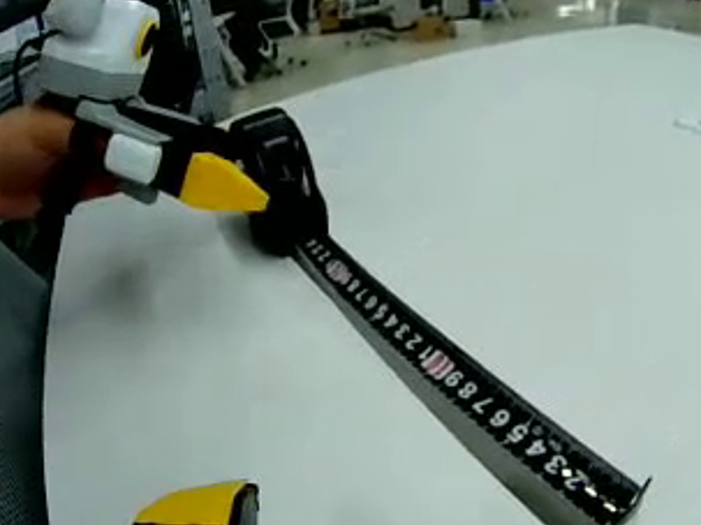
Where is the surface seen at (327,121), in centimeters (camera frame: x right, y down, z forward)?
(-3.3, -16.8, 57.9)

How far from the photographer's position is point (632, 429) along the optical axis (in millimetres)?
165

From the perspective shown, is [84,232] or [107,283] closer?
[107,283]

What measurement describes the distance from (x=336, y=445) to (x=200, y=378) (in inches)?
3.78

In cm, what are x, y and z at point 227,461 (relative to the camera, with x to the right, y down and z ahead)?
(-6.1, 8.9, 20.8)

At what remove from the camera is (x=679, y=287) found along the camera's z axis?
220 mm

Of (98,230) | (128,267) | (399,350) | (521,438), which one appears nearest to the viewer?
(521,438)

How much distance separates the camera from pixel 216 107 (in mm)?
1144

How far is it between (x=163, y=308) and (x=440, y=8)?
492.7 centimetres

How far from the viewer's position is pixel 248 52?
14.198 ft

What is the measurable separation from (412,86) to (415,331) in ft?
1.618

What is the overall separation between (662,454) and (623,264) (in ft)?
0.423

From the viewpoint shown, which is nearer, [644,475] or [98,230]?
[644,475]

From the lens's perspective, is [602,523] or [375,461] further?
[375,461]

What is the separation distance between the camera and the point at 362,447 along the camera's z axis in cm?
19.8

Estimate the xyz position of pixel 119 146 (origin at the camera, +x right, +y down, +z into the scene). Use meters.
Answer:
(-0.133, -0.060, 0.248)

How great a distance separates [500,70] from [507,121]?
8.91 inches

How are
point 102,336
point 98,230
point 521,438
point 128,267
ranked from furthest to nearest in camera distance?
point 98,230, point 128,267, point 102,336, point 521,438

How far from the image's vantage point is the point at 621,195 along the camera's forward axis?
0.308 metres

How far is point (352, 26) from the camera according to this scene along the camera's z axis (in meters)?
4.855

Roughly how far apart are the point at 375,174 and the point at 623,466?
31.7cm

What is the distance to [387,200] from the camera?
37.5 cm

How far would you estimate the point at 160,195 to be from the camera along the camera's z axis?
0.507 m
